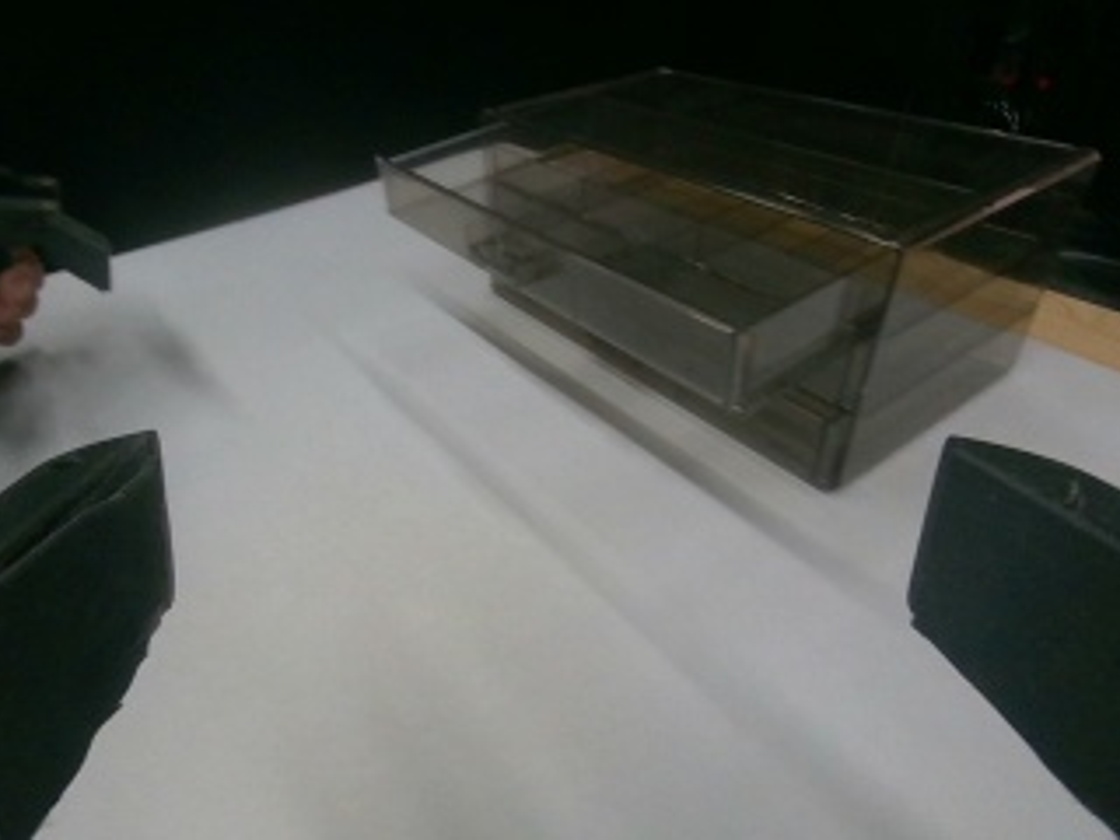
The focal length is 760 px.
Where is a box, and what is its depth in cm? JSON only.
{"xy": [785, 246], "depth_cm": 27.4}
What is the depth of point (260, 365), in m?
0.416
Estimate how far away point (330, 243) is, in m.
0.540
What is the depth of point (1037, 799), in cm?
20.4
